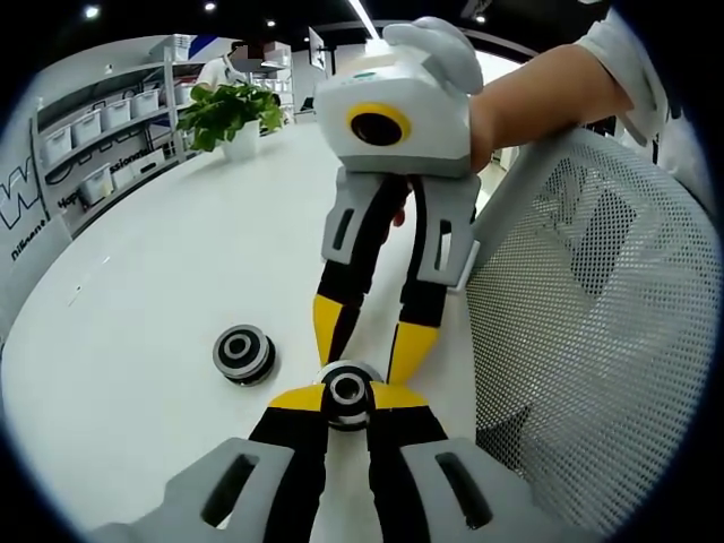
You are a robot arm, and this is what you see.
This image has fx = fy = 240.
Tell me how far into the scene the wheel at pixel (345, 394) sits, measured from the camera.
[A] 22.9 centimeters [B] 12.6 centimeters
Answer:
[B] 12.6 centimeters
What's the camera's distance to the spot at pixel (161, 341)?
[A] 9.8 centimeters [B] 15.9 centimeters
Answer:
[B] 15.9 centimeters
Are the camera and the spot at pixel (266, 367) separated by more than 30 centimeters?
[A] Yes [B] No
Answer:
[B] No
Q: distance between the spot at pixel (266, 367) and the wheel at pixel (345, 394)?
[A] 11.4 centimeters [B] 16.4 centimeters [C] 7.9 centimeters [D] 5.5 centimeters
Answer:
[D] 5.5 centimeters
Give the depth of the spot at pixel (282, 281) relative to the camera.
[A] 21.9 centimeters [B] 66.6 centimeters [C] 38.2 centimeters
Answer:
[A] 21.9 centimeters
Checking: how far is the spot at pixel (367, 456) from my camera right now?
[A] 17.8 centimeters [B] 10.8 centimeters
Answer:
[B] 10.8 centimeters
